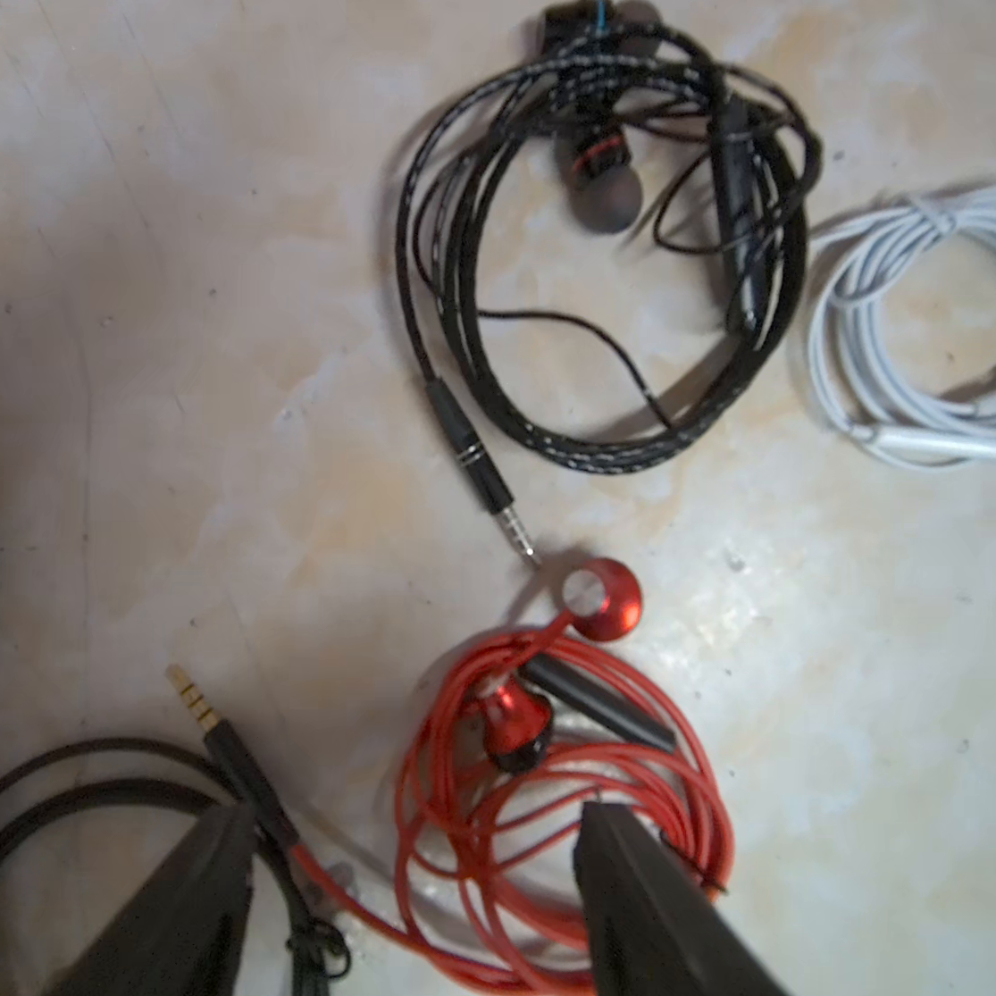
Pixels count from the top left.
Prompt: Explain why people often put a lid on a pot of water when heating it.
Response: A lid traps heat and steam, so the water boils sooner.

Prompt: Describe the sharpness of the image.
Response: Soft and slightly blurry

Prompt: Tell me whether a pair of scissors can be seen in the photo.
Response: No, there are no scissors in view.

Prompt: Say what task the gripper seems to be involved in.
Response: The gripper seems to be about to pick up or sort coiled earphones on a flat surface.

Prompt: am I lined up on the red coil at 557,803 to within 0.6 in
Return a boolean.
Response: false

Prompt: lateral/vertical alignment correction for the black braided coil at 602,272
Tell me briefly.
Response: That's 1.6 in right and 2.8 in up.

